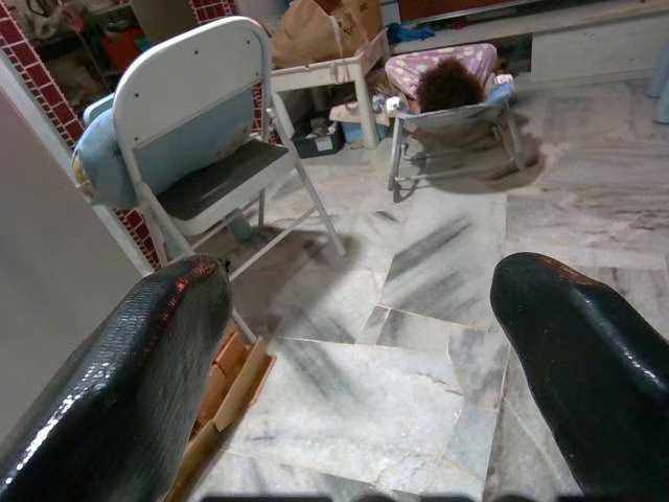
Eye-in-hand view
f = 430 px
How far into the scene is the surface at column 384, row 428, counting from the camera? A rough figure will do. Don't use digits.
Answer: thirty-four inches
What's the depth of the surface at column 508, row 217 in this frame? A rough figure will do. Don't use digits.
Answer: fifty inches
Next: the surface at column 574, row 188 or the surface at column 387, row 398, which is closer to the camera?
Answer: the surface at column 387, row 398
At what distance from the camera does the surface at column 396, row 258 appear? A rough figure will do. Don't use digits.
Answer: forty-nine inches
